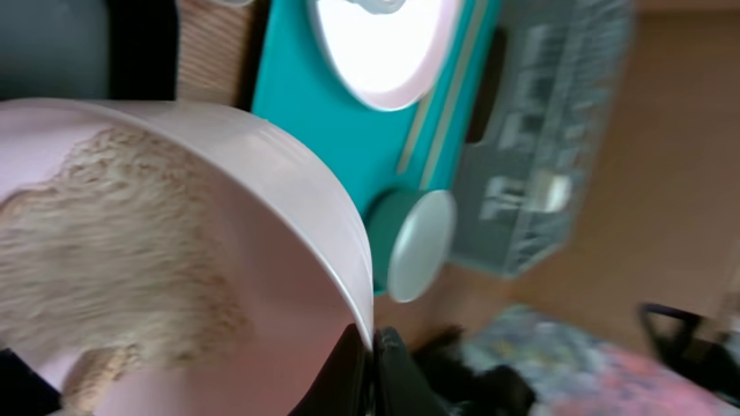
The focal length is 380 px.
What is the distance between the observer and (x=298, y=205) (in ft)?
0.243

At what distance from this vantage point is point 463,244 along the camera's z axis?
1.703 feet

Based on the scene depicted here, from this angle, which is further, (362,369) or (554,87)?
(554,87)

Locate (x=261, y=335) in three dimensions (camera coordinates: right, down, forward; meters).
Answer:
(-0.038, 0.044, 0.129)

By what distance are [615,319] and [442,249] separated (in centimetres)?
72.8

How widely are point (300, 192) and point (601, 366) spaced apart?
114.4 cm

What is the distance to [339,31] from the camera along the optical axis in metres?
0.264

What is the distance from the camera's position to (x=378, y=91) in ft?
1.024

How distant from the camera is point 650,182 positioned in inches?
34.16

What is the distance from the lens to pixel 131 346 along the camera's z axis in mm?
113

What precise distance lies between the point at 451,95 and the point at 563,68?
139 millimetres

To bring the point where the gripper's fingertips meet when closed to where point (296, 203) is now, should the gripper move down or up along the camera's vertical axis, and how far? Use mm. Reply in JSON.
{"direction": "up", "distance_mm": 35}

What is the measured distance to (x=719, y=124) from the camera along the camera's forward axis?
805mm

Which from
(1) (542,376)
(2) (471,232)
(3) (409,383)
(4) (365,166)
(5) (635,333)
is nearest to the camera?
(3) (409,383)

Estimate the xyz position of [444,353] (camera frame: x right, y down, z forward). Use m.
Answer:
(0.115, 0.225, 0.588)

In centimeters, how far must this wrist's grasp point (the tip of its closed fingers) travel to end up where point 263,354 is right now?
5.2

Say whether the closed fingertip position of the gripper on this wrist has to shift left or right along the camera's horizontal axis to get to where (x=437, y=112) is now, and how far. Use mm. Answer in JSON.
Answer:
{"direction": "right", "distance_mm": 75}

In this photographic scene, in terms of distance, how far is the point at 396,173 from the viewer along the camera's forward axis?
1.273 ft

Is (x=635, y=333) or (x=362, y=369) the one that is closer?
(x=362, y=369)

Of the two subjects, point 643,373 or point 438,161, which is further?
point 643,373

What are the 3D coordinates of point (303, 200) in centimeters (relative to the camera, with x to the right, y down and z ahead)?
(-1.4, -0.2, 7.7)

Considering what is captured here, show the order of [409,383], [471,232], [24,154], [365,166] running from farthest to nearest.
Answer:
[471,232]
[365,166]
[24,154]
[409,383]

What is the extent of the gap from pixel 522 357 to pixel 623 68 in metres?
0.791

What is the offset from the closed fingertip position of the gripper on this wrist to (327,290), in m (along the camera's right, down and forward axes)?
(-0.013, -0.008, 0.024)

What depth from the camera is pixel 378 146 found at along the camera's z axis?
35.0 cm

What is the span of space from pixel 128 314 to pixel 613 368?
1.146m

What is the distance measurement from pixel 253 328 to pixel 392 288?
246 mm
